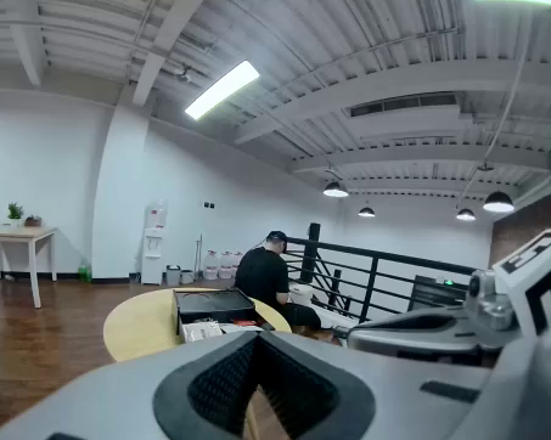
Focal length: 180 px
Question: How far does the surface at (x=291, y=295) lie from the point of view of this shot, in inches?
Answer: 79.6

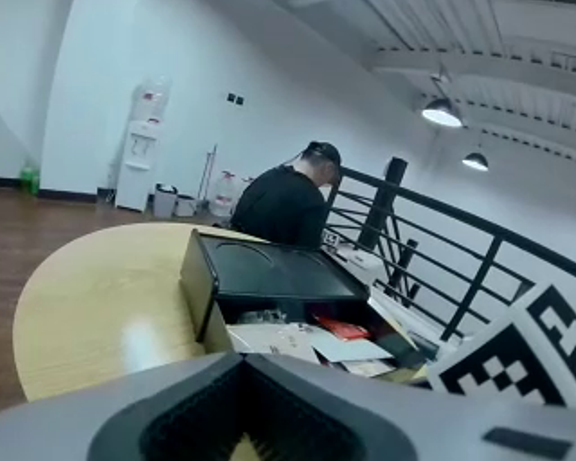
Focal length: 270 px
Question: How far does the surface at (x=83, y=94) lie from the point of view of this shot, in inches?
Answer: 67.9

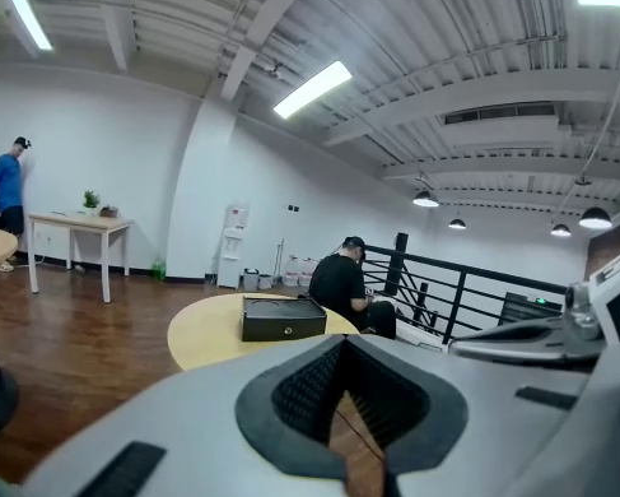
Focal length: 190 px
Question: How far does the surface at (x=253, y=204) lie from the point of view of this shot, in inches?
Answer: 117.5

